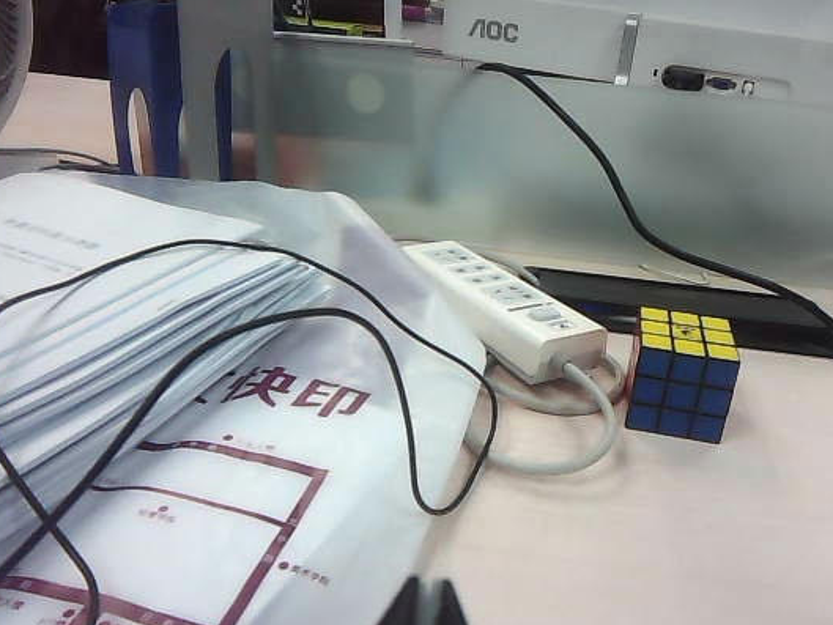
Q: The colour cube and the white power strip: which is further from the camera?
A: white power strip
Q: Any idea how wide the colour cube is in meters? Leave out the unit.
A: 0.059
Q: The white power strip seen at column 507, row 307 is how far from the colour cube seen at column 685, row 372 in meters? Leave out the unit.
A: 0.127
